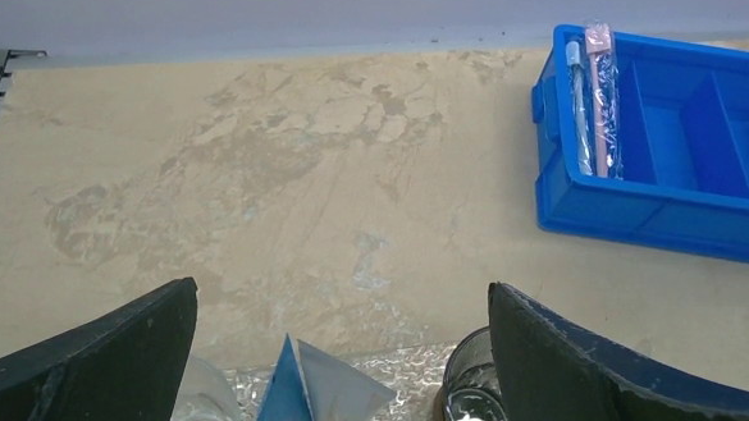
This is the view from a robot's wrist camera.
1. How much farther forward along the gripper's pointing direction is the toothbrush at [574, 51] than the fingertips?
Around 36 centimeters forward.
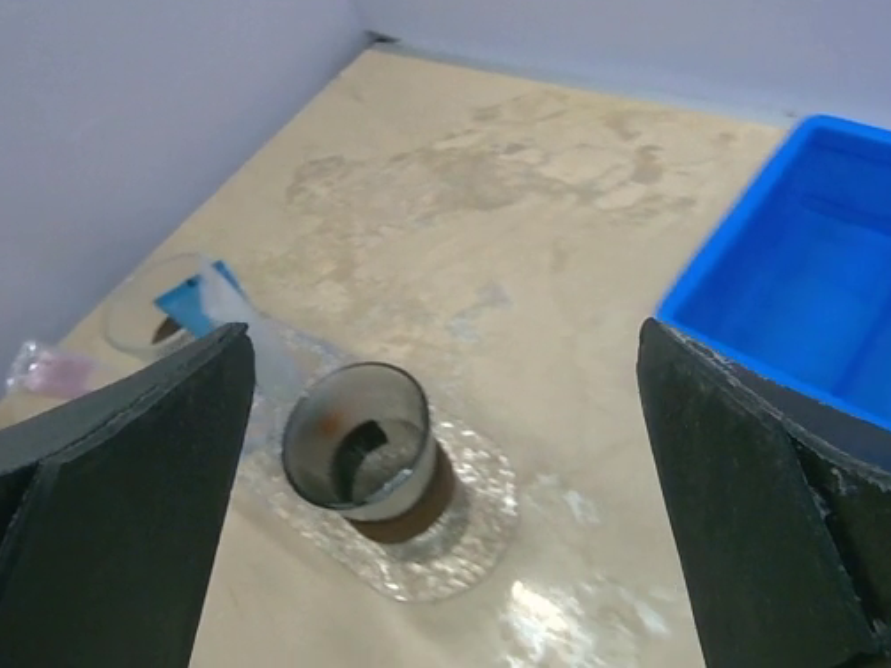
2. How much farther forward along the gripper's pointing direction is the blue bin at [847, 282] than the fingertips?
Around 20 centimeters forward.
